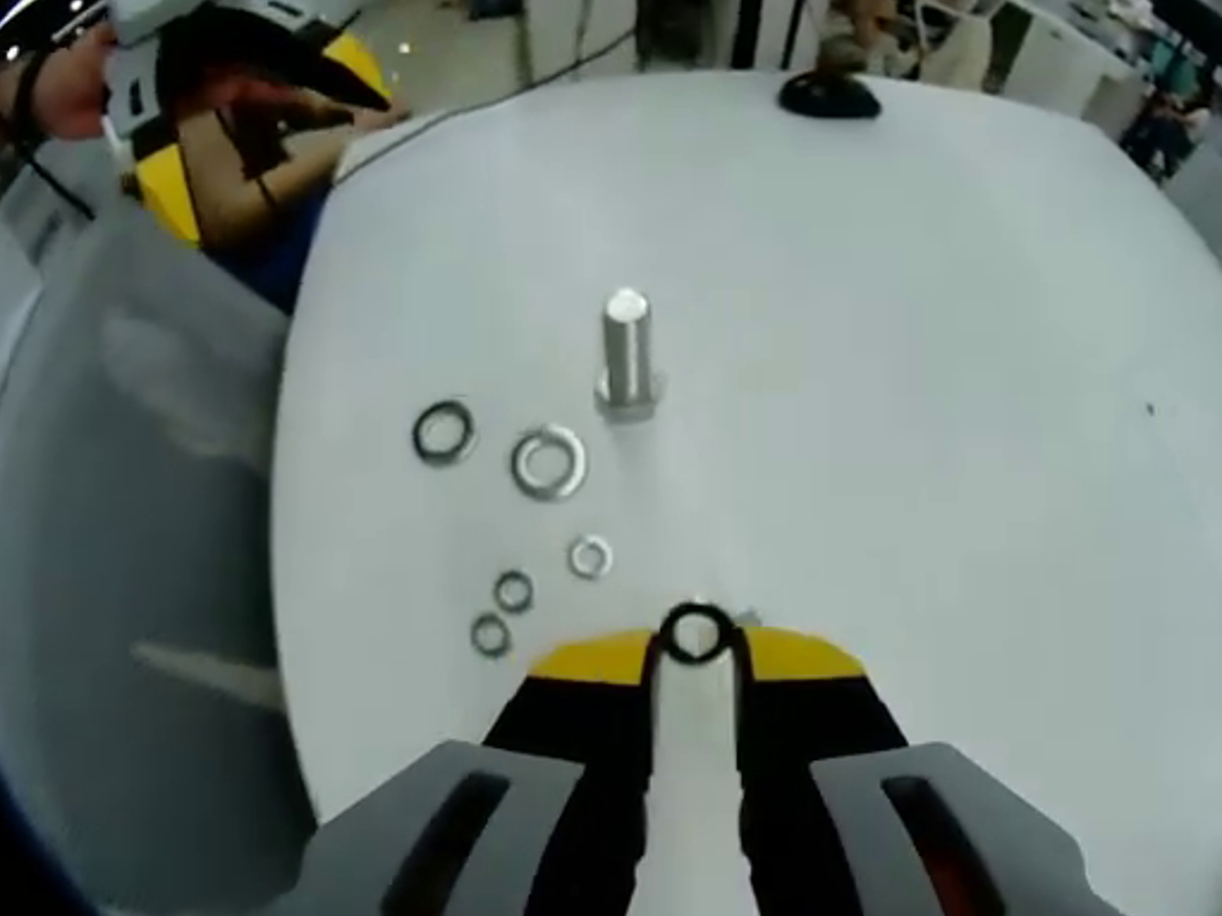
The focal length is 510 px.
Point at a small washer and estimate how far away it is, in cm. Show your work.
Position in the image: (541, 438)
Edges: (512, 462), (587, 462)
Span in pixels = 587 - 512 = 75 px
True span ≈ 3.5 cm
Depth = focal length * true span / span in pixels = 510 * 3.5 / 75 = 23.8 cm
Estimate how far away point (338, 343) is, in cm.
25.9
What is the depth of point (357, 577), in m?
0.194
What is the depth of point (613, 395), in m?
0.234
